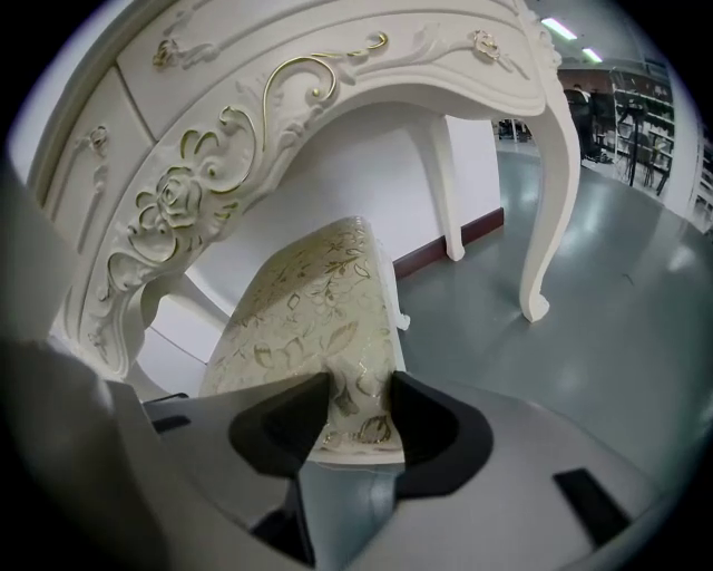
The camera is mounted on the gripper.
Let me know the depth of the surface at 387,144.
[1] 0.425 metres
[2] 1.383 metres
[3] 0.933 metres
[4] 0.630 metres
1

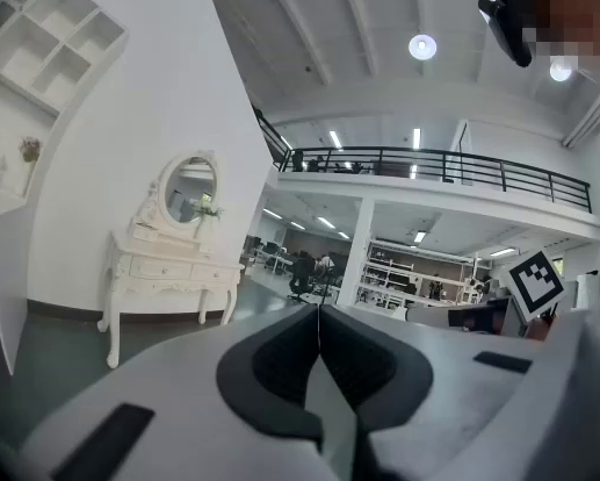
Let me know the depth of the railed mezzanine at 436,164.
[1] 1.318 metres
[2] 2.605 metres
2

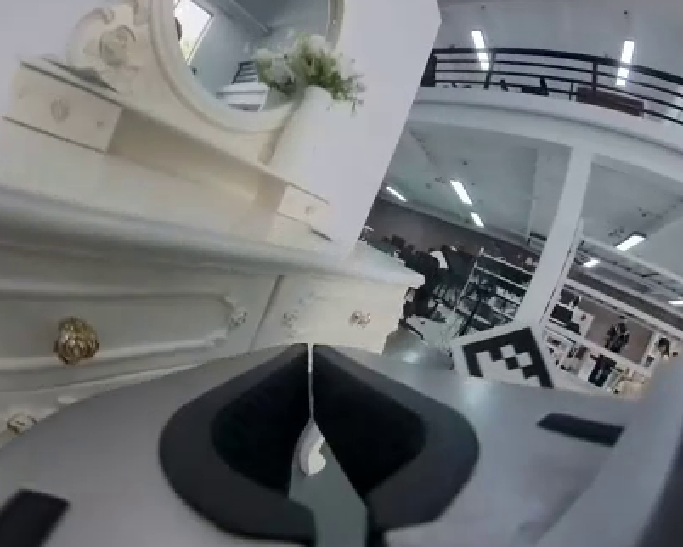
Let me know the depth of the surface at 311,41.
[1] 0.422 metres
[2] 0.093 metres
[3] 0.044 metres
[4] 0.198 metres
1

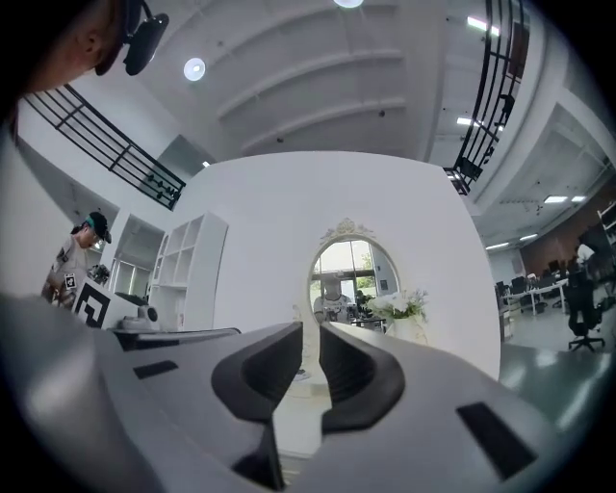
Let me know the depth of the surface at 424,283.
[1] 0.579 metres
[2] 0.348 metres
1

